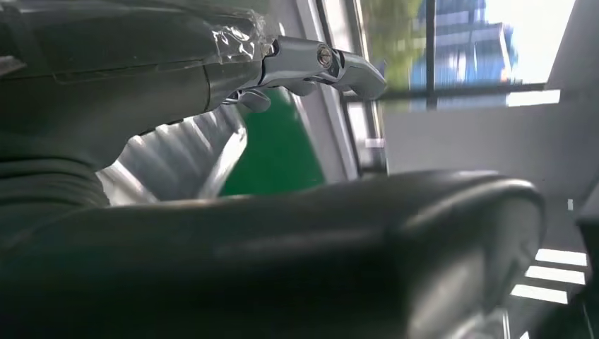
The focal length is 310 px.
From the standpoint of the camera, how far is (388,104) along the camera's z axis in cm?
299.1

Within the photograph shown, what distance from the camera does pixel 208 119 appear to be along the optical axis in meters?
0.490

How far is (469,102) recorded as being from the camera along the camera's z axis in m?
2.654

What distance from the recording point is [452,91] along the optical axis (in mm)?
2722

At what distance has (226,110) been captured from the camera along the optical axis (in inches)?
20.50

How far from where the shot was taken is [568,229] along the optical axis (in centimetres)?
275.4
